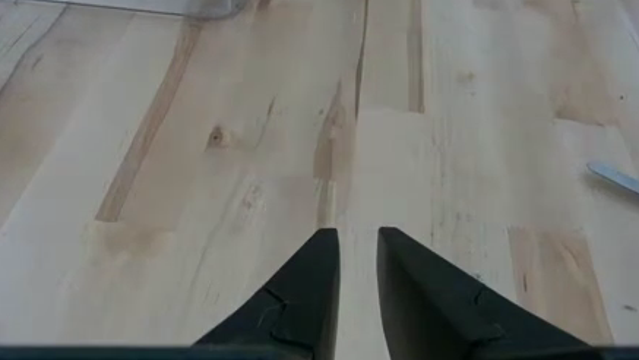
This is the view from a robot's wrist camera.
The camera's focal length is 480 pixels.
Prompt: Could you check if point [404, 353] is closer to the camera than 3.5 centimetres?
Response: nope

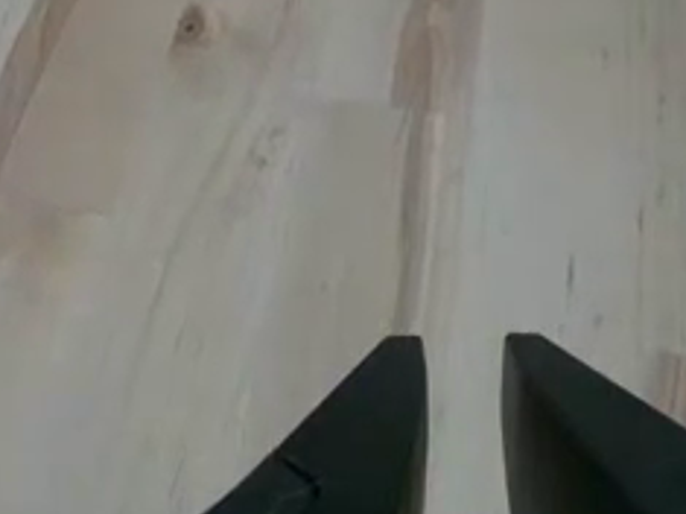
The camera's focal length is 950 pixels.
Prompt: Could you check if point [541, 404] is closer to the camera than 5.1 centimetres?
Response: nope

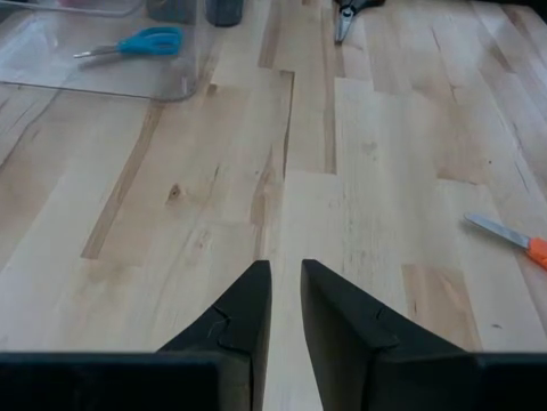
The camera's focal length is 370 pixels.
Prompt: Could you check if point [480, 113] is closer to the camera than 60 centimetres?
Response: yep

